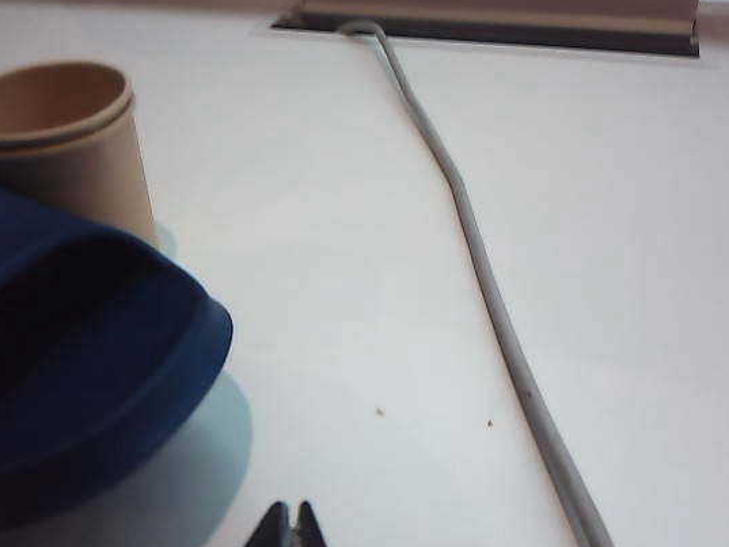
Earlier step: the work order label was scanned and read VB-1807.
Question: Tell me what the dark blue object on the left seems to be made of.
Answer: It seems to be made of plastic.

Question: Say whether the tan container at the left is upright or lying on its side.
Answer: Upright

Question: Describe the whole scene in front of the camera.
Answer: A white surface holds a tan, round-rimmed container and a dark blue curved object on the left, with a long grey cable running from the top toward the bottom right. A couple of tiny brown specks lie on the surface, and dark gripper tips show at the bottom edge.

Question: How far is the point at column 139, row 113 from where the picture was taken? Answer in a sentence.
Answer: I'd estimate 46.5 cm.

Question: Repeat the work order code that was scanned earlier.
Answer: The scanned work order code was VB-1807.

